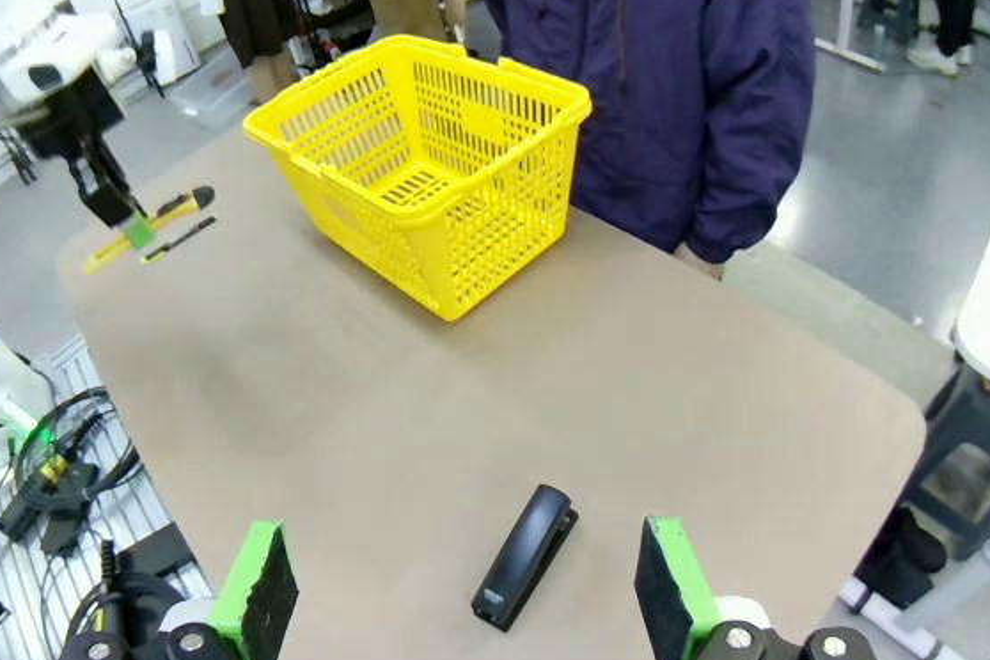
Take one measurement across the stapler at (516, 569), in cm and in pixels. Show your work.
Real span ≈ 11.7 cm
Edge pixels: (485, 622), (562, 494)
Apparent span = √((562 − 485)² + (622 − 494)²) = 149 px
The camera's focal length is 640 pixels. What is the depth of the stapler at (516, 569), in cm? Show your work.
Distance from the camera = focal length × real span / apparent span = 640 × 11.7 / 149 = 50.3 cm
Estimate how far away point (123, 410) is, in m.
0.716
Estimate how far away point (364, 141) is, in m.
0.844
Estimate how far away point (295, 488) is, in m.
0.604
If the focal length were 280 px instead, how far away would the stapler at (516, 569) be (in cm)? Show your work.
Distance from the camera = focal length × real span / apparent span = 280 × 11.7 / 149 = 22.0 cm
